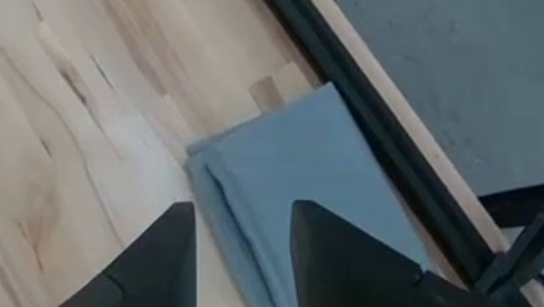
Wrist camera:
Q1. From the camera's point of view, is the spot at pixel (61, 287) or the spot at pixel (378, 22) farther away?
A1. spot at pixel (378, 22)

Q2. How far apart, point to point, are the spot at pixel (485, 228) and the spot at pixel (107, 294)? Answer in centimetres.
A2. 35.2

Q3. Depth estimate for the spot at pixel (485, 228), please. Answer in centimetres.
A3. 38.1

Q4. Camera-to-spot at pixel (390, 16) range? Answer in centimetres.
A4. 141.8

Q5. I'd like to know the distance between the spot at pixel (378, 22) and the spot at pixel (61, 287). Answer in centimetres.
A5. 121.9

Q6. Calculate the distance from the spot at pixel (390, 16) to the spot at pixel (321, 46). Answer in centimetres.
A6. 110.1

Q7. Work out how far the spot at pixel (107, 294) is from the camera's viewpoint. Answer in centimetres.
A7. 6.7

